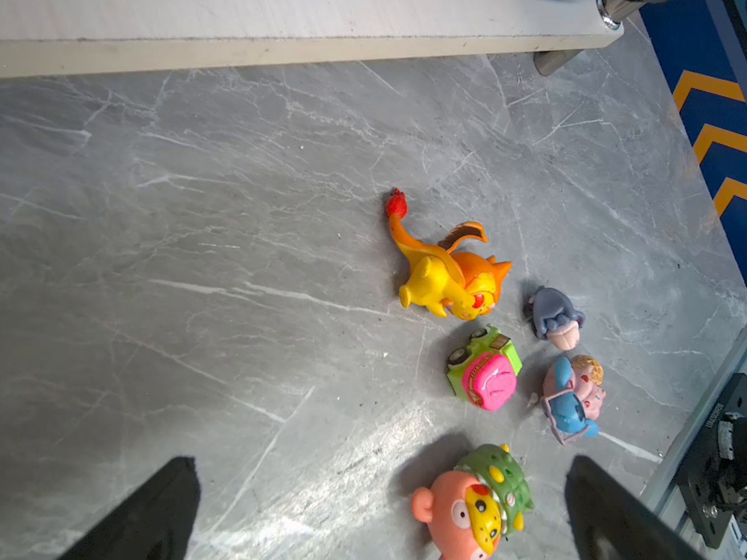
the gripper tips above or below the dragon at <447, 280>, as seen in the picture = below
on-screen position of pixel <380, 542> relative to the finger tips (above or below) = below
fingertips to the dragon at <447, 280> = 13.0 cm
